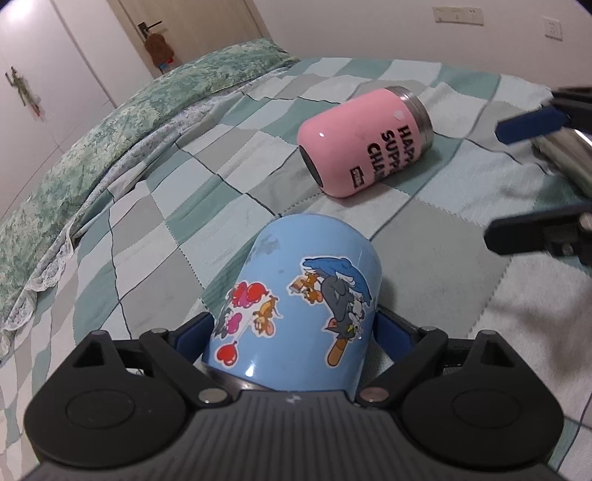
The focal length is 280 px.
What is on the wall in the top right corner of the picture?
There are white switch or socket panels on the wall there.
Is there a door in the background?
Yes, there is.
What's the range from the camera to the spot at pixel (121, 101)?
50.0 inches
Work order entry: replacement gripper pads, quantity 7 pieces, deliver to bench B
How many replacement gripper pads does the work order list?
7 pieces
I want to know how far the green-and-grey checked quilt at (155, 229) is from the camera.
13.6 inches
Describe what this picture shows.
A black gripper is over a bed with a checked cover, where a blue cylinder with cartoon stickers and a pink cylinder with black lettering are lying.
